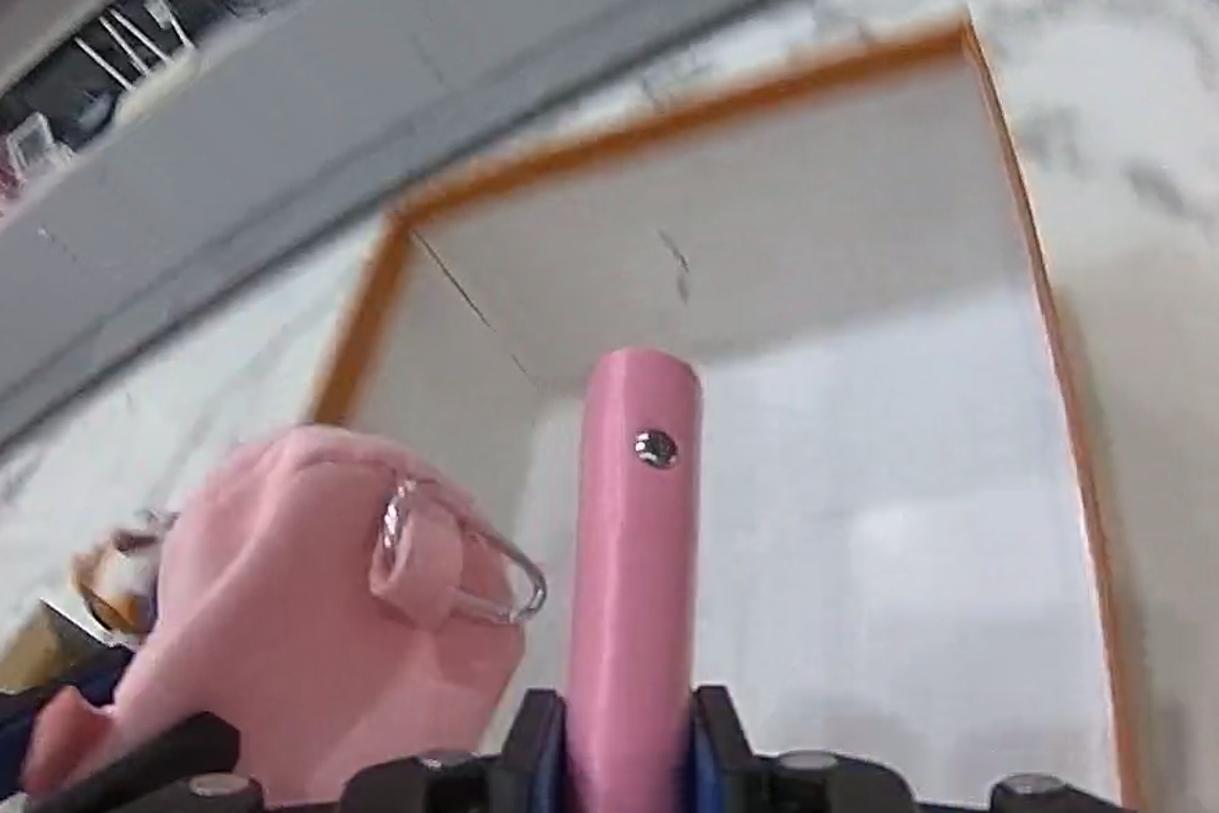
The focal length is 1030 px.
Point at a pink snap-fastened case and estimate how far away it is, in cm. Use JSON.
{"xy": [640, 585], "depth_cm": 12.6}
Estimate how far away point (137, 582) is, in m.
0.387
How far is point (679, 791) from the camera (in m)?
0.119
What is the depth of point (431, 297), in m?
0.379
